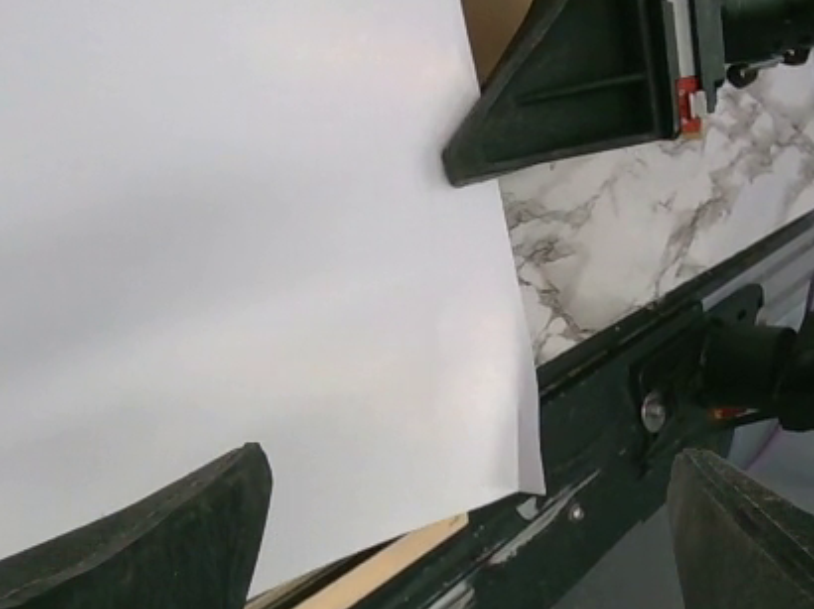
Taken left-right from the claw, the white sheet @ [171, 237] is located 11.3 centimeters to the left.
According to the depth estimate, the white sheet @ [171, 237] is 27.6 centimeters from the camera.
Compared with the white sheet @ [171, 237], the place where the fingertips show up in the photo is lower.
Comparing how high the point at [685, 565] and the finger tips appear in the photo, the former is lower.
